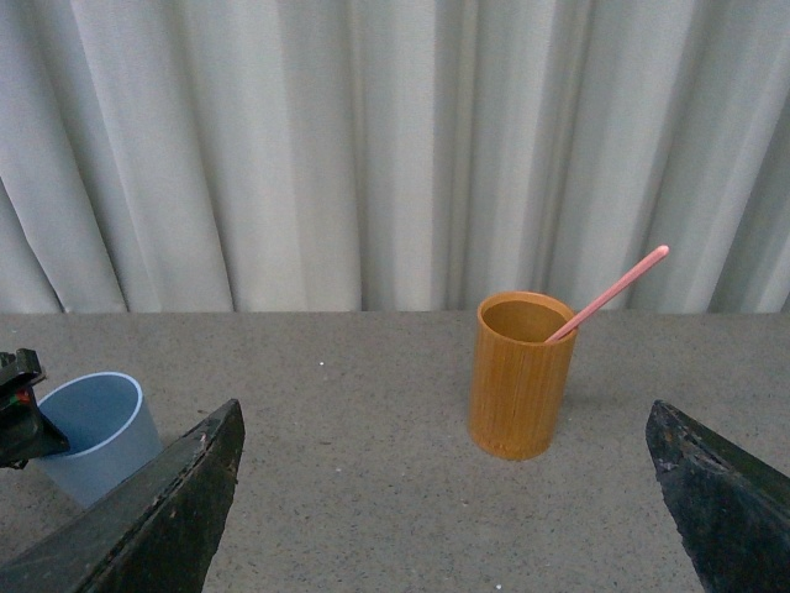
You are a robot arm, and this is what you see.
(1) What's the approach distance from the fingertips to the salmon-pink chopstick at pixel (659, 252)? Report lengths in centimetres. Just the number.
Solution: 22.4
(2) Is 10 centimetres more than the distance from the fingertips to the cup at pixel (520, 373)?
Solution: no
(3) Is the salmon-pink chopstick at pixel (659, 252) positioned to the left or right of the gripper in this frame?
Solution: right
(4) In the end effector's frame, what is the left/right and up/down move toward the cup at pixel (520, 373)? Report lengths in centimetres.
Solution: right: 8.9; down: 17.2
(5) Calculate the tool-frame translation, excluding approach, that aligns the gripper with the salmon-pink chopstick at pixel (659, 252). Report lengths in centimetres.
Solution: right: 16.8; down: 6.5
